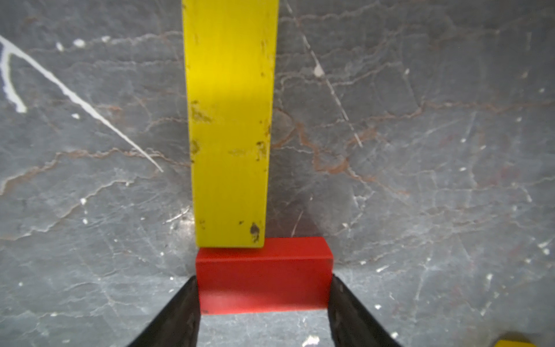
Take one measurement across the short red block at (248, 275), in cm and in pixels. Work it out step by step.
Physical span ~ 5.7 cm
Edge pixels: (197, 278), (332, 272)
Apparent span = sqrt((332 - 197)**2 + (278 - 272)**2) = 135 px
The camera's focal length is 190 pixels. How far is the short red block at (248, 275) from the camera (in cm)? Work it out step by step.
Depth = focal length * physical span / apparent span = 190 * 5.7 / 135 = 8.0 cm
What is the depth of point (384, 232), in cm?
9.8
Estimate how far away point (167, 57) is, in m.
0.071
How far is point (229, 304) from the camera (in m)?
0.085
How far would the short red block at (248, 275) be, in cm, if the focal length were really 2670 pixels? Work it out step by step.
Depth = focal length * physical span / apparent span = 2670 * 5.7 / 135 = 112.7 cm
